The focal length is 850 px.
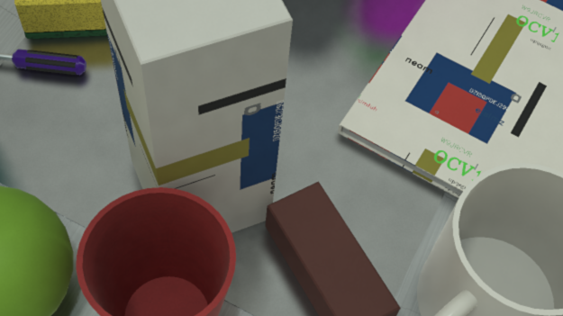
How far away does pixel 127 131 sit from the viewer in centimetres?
49.7

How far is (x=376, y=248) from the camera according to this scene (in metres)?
0.515

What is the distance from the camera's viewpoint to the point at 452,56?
580mm

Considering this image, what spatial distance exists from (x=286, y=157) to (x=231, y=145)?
123 mm

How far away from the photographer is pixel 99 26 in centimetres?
57.4

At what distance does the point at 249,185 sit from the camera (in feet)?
1.543

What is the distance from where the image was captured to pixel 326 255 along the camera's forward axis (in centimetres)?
47.9

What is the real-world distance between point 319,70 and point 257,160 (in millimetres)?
150

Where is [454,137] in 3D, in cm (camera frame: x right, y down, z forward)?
(11.2, -1.3, 54.7)

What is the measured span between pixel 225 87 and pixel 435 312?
18.7 cm

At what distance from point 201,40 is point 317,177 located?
0.684 ft

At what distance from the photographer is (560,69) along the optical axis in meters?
0.580

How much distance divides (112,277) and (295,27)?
235 mm

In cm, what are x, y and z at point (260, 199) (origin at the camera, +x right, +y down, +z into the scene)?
(-1.2, 2.4, 49.1)

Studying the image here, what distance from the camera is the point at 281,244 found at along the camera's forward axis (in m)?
0.501

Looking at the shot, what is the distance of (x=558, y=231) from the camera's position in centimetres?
47.7

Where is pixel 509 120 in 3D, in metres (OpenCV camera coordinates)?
(0.150, -0.025, 0.556)
